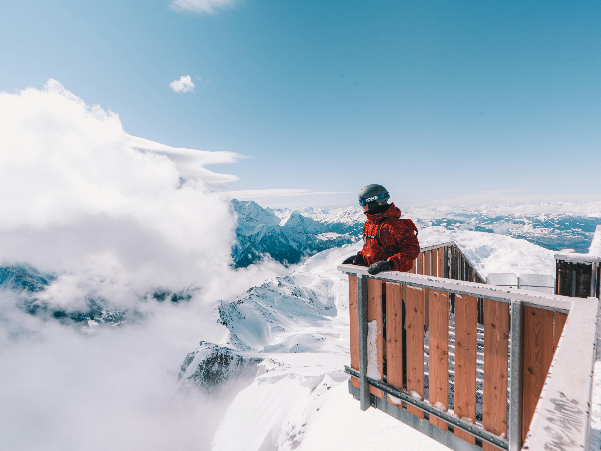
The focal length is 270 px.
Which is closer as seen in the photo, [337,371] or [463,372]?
[463,372]

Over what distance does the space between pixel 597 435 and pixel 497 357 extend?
81 centimetres

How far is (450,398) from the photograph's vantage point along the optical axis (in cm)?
321

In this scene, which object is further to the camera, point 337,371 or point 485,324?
point 337,371

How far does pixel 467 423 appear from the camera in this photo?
2866 mm

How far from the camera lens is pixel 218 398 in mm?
35751

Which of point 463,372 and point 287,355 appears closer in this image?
point 463,372

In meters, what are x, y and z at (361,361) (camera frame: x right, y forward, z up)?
(0.90, 3.90, -1.99)

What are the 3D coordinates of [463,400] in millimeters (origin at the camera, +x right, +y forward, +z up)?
(1781, 2874, -1899)

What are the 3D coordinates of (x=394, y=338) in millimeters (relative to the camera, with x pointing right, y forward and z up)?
(1236, 3490, -1485)

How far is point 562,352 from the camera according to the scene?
1.50m

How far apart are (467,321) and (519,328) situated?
45 cm

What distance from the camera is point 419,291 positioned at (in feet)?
10.3

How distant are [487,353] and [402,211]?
80.2 inches

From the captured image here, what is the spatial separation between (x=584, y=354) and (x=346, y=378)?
1079 cm

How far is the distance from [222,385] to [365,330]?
37.3 m

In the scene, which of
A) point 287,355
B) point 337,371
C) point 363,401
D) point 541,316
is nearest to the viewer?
point 541,316

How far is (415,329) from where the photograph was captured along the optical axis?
3239 millimetres

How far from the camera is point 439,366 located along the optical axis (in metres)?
3.04

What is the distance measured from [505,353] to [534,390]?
33cm

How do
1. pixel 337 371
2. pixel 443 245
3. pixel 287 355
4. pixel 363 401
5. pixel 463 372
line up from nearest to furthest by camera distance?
pixel 463 372 < pixel 363 401 < pixel 443 245 < pixel 337 371 < pixel 287 355

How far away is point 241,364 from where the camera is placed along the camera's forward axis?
31.9 meters

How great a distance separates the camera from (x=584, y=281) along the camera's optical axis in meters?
3.88
